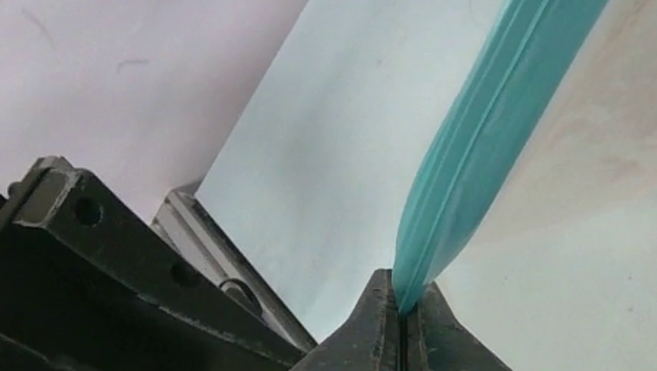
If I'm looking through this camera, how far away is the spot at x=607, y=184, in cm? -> 38.6 centimeters
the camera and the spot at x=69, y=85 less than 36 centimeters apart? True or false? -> false
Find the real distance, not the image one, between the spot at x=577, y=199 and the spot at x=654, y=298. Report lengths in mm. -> 86 millimeters
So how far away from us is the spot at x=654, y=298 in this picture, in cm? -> 34.3 centimeters
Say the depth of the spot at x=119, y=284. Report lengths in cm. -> 17.4 centimeters
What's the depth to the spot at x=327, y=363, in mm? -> 89 millimeters
